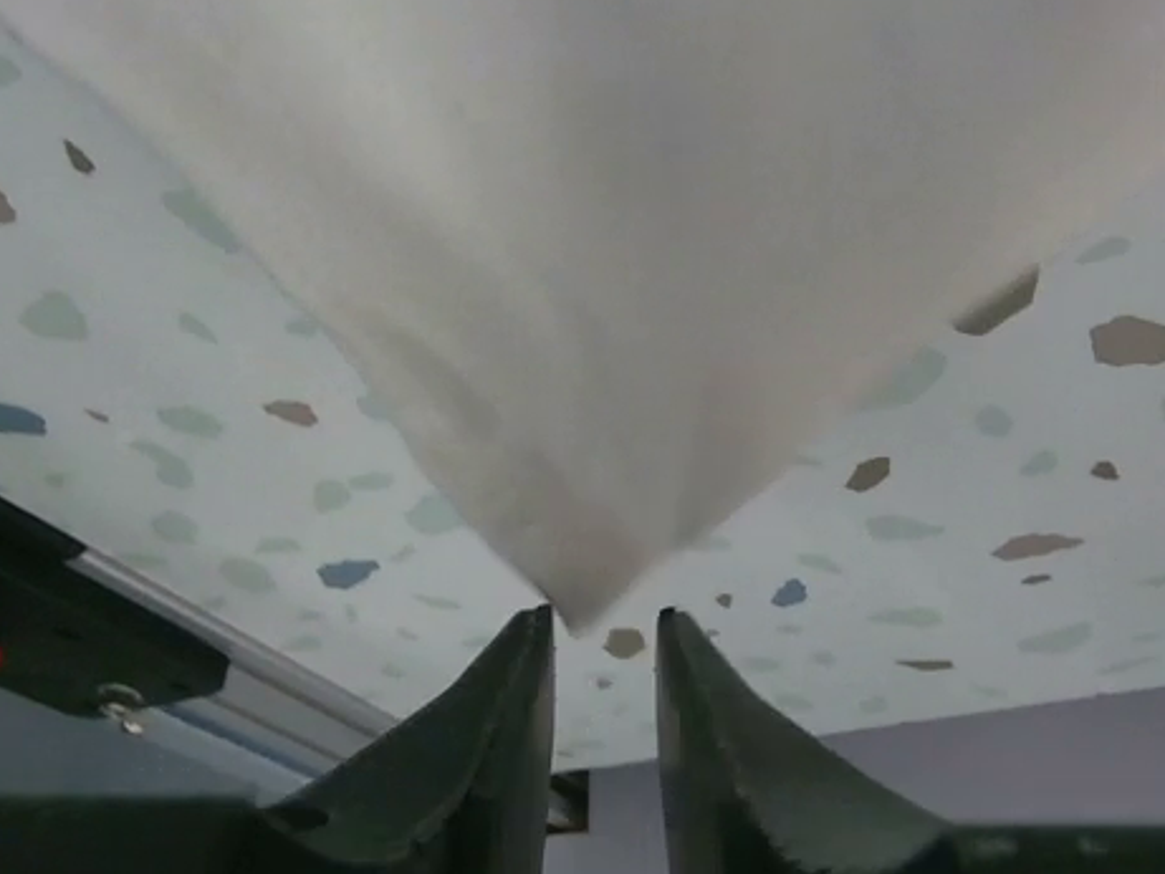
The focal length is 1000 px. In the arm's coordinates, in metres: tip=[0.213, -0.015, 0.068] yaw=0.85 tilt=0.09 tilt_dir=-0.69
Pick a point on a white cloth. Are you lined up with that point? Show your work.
White cloth: pixel (625, 167)
Where the gripper would land: (601, 331)
Offset right in the picture ≈ 0.004 m
Offset up in the picture ≈ 0.035 m
Picture right, in the arm's axes = (cos(yaw), sin(yaw)) = (cos(0.85), sin(0.85)) = (0.660, 0.751)
Picture up, in the arm's axes = (-sin(yaw), cos(yaw)) = (-0.751, 0.660)
Move = offset right * picture right + offset up * picture up = 0.004 * (0.660, 0.751) + 0.035 * (-0.751, 0.660) = (-0.024, 0.026) m
Goal = tip + move = (0.213, -0.015) + (-0.024, 0.026) = (0.189, 0.011) m
Length of the move = sqrt((-0.024)^2 + 0.026^2) = 0.035 m
Lined up (within 0.02 m)? 0.035 >= 0.02, so no
